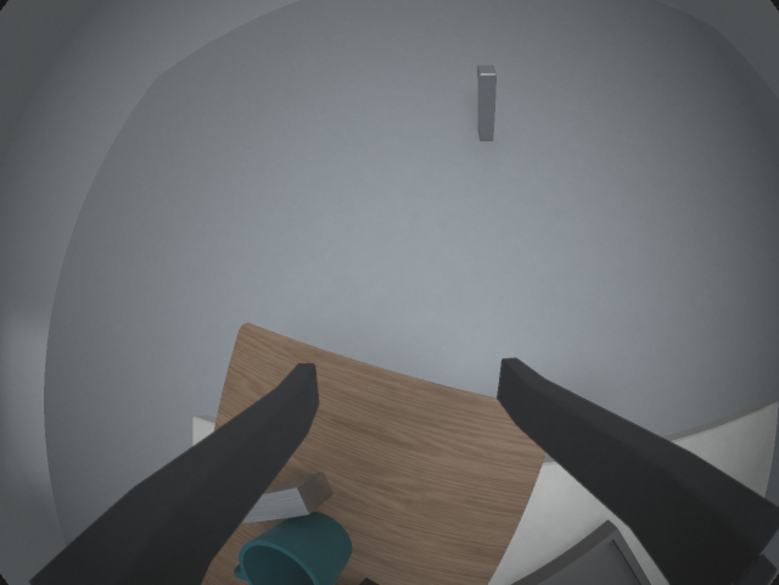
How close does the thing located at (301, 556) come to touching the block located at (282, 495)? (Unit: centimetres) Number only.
0.7
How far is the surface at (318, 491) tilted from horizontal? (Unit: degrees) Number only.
90
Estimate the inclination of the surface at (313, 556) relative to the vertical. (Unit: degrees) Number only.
1
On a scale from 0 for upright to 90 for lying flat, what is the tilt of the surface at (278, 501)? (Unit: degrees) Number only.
90
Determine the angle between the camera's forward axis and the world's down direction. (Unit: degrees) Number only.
20
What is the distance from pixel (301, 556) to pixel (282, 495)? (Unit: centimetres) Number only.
5.0
